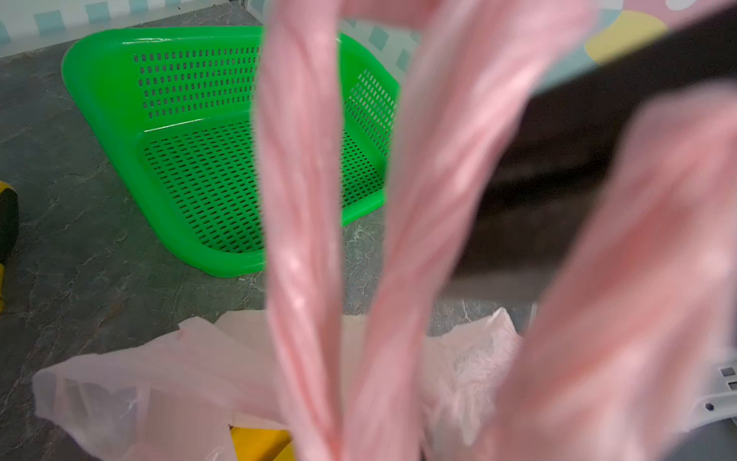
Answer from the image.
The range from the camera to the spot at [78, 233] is 12.8 inches.
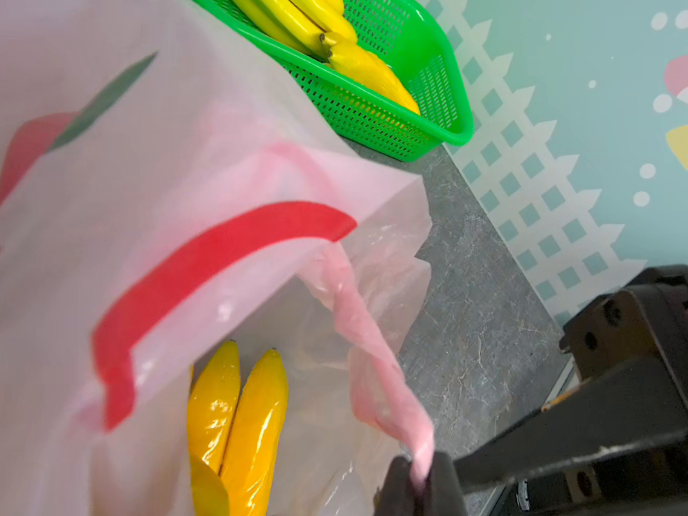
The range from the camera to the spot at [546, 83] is 23.2 inches.
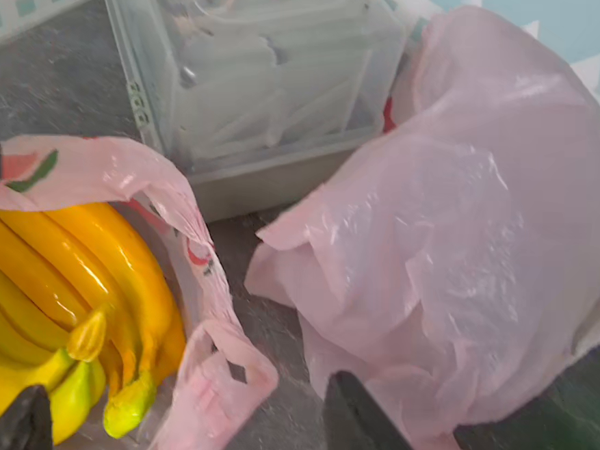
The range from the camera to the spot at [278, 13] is 14.3 inches.
